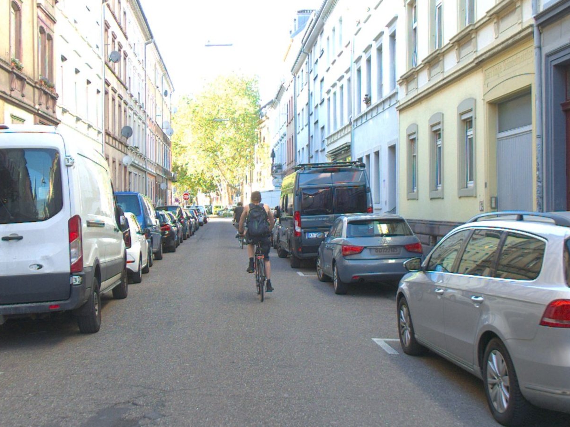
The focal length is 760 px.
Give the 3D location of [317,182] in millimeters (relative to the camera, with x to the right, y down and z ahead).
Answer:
(790, -747, 19015)

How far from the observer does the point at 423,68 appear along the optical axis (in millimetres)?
22140

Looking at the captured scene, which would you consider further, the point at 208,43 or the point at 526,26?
the point at 208,43

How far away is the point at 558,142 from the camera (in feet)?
44.4

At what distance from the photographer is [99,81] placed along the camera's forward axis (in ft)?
121

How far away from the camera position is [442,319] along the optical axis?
282 inches

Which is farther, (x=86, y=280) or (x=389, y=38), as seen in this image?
(x=389, y=38)

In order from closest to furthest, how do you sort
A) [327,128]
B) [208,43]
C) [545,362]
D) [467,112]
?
1. [545,362]
2. [467,112]
3. [208,43]
4. [327,128]

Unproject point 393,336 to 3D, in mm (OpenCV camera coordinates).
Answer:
(1348, 1457, 9532)

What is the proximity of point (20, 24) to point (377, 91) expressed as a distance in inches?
517

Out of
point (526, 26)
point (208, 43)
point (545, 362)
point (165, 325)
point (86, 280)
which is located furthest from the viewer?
point (208, 43)

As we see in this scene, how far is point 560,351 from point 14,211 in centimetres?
611

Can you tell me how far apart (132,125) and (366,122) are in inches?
934

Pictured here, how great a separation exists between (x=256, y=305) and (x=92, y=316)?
3297 millimetres

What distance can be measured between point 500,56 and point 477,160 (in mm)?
2541

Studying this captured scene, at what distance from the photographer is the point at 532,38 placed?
14.3 metres

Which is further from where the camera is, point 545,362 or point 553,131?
point 553,131

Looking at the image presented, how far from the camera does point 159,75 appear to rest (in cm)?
7277

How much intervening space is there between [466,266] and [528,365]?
1504mm

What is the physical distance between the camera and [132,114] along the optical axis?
5026cm

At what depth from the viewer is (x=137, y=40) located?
52942 millimetres

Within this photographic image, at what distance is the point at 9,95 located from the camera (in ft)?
67.9

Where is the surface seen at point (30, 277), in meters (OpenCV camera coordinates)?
(-2.90, 0.70, 8.56)
